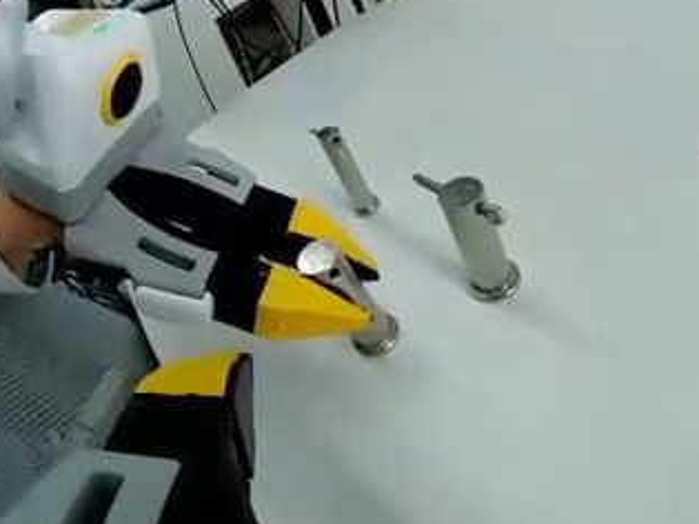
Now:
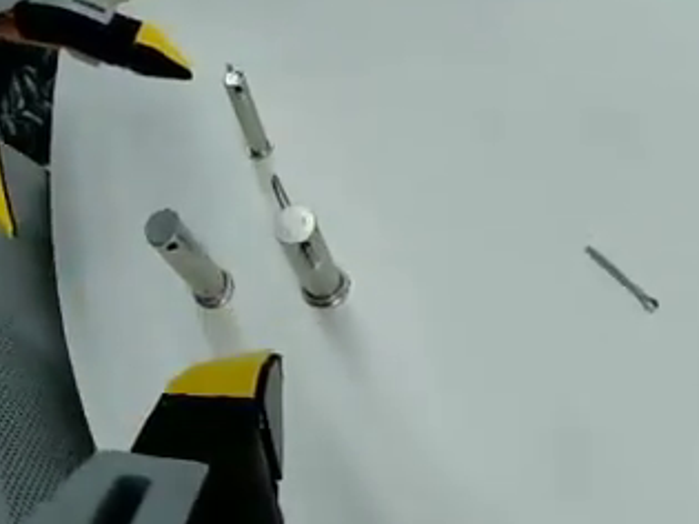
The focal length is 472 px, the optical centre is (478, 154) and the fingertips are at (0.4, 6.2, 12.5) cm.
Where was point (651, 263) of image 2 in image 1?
out of view
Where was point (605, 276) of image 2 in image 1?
out of view
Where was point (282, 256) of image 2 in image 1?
[440, 274]
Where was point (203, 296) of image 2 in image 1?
[367, 343]
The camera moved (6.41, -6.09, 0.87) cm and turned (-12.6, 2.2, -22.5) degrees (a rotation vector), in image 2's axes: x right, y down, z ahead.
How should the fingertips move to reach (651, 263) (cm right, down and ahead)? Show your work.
Same point in image 1: out of view, so can't triangulate
Estimated depth ≈ 25.6 cm
Right of the camera ≈ 10.0 cm
Down from the camera ≈ 6.3 cm
Offset = (right, down, depth) - fingertips = (10.0, 6.3, 25.6) - (0.4, 6.2, 12.5) = (9.6, 0.1, 13.1) cm
Between the fingers? no
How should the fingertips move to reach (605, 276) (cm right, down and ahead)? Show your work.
Same point in image 1: out of view, so can't triangulate
Estimated depth ≈ 24.8 cm
Right of the camera ≈ 7.0 cm
Down from the camera ≈ 6.8 cm
Offset = (right, down, depth) - fingertips = (7.0, 6.8, 24.8) - (0.4, 6.2, 12.5) = (6.6, 0.6, 12.3) cm
Between the fingers? no
